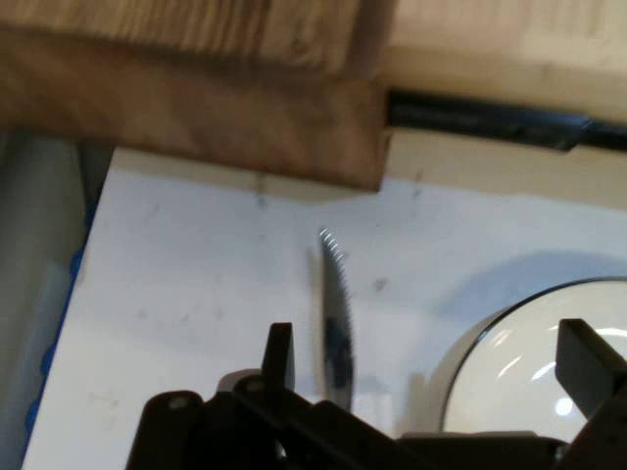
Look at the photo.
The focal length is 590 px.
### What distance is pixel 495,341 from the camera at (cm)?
30.3 centimetres.

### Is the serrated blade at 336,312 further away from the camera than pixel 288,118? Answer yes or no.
Yes.

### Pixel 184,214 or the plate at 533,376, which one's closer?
The plate at 533,376.

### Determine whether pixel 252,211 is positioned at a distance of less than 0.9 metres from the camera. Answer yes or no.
Yes.

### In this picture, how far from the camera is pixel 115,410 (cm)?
34.3 centimetres.

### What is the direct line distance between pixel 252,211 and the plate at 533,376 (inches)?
7.3 inches.

